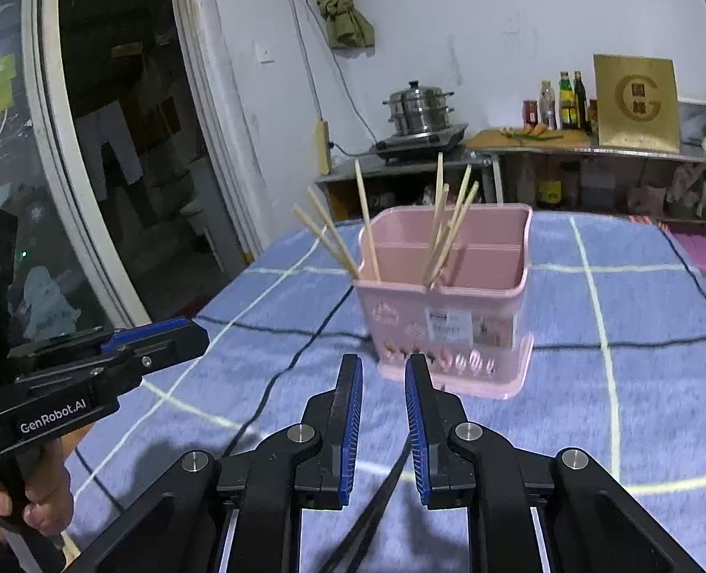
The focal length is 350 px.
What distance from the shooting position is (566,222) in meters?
0.49

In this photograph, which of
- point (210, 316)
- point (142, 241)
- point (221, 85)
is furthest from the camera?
point (142, 241)

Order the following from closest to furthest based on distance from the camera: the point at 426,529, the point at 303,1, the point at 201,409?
the point at 426,529 < the point at 201,409 < the point at 303,1

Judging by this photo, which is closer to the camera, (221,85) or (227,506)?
(227,506)

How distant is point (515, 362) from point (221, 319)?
1.432 ft

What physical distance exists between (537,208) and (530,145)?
1.514 ft

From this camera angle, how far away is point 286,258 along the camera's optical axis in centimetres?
66.7

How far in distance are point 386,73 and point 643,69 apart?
3.981 feet

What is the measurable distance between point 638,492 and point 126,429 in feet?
1.74

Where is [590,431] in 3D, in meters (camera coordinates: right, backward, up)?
(0.183, -0.208, -0.116)

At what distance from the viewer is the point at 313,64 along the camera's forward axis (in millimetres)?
1321

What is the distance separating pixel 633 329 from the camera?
27.1 cm

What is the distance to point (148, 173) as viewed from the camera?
2.83 metres

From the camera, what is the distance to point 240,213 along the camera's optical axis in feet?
4.43

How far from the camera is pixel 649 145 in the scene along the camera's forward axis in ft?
2.39

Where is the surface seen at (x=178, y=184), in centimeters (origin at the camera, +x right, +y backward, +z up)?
(-173.2, -301.4, 98.5)

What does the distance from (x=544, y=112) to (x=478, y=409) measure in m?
1.43

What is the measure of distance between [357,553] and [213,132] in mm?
1374

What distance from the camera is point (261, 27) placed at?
107.1 centimetres

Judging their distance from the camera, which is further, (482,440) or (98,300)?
(98,300)

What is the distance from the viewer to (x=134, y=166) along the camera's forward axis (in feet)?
7.21

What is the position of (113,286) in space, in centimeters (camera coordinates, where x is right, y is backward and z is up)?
(-74.4, -89.2, -0.5)

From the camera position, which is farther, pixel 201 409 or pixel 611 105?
pixel 611 105
